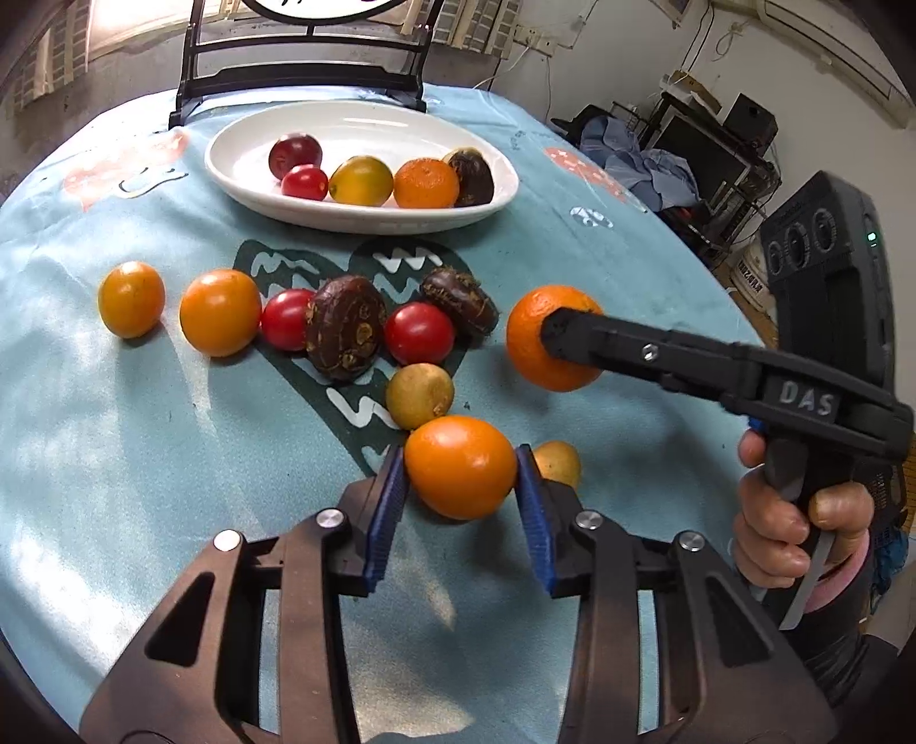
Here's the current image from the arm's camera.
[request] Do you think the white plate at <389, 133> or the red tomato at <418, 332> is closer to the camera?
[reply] The red tomato.
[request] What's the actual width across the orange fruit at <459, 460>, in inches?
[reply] 1.4 inches.
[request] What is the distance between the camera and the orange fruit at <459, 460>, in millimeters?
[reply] 107 millimeters.
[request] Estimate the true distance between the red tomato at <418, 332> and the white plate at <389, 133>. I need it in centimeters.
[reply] 28.4 centimeters.
